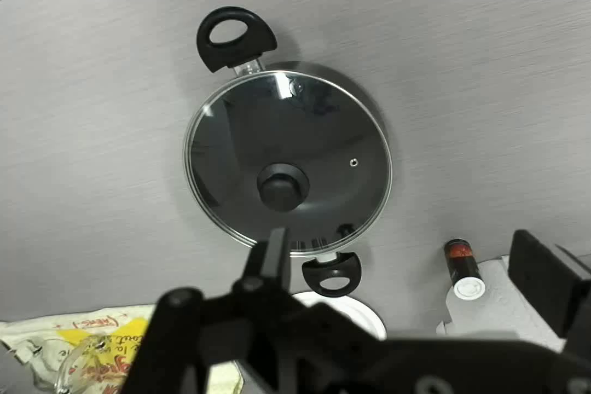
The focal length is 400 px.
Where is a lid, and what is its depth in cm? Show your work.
Pixel: (287, 157)
Endpoints: (186, 139), (390, 184)
Size in pixels = sqrt((390 - 186)^2 + (184 - 139)^2) = 209 px
True size: about 24.4 cm
Depth = focal length * true size / size in pixels = 400 * 24.4 / 209 = 46.7 cm
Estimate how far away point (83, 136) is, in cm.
59.6
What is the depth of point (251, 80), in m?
0.425
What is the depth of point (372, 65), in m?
0.514
